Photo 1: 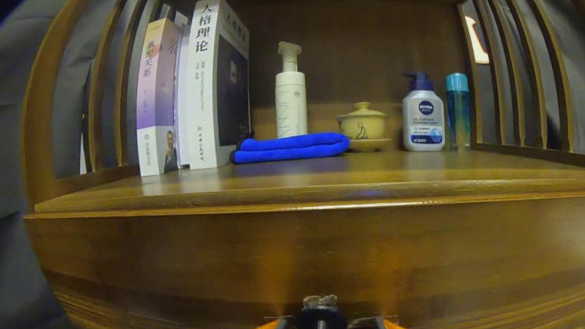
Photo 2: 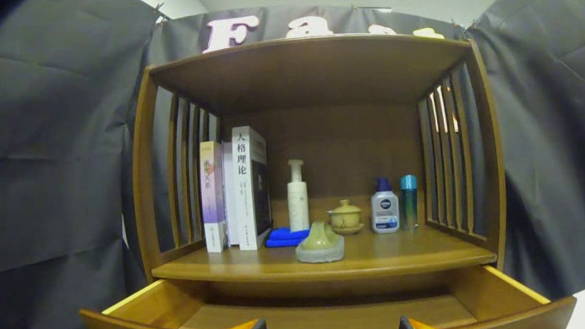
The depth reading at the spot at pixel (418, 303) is 38.1 cm.
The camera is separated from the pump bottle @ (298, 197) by 59.0 cm.
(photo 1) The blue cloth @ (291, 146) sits 31.9 cm from the camera.
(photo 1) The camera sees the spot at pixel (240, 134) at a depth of 40.0 cm.
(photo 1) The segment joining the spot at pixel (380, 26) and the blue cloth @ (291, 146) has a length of 34.3 cm.
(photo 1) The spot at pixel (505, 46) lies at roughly 27.5 cm from the camera.
